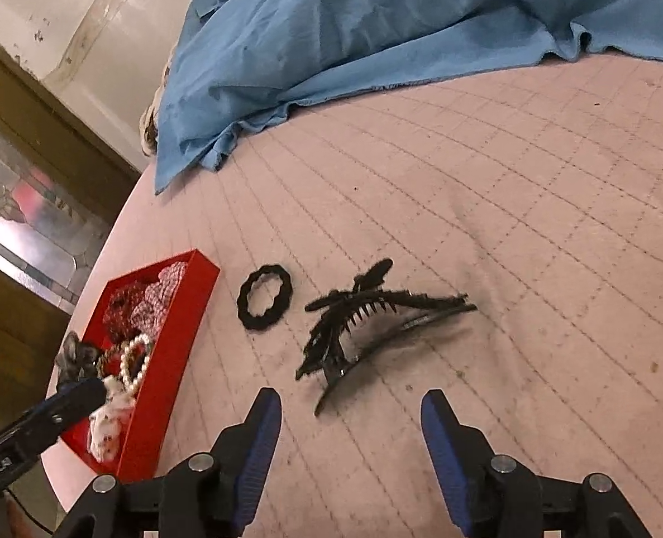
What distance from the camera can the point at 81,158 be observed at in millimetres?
954

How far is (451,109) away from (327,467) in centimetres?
32.4

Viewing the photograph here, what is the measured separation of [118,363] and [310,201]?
298 millimetres

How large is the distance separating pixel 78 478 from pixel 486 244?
51.9cm

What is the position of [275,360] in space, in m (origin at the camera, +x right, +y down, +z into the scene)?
(-0.040, 0.064, 0.234)

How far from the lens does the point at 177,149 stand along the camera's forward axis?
0.601 m

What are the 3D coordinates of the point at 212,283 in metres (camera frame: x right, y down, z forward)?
(-0.119, 0.013, 0.329)

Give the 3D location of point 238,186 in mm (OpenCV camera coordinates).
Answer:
(-124, -112, 438)

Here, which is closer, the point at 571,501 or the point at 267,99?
the point at 571,501

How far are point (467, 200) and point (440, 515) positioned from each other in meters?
0.199

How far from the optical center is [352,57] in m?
0.419

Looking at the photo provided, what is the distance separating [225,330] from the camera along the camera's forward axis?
0.282 m

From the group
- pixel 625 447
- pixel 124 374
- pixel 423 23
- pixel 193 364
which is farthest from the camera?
pixel 423 23

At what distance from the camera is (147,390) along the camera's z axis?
24.4 centimetres

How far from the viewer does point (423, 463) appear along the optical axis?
0.477 ft

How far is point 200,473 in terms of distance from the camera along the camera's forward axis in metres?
0.067

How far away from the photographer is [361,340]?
0.208m

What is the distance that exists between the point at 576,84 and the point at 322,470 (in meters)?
0.390

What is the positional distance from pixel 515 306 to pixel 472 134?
0.169 meters

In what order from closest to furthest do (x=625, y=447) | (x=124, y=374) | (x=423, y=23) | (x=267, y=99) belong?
(x=625, y=447)
(x=124, y=374)
(x=423, y=23)
(x=267, y=99)

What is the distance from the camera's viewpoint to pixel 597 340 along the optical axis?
5.17 inches

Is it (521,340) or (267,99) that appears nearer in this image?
(521,340)

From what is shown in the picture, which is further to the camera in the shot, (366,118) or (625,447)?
(366,118)
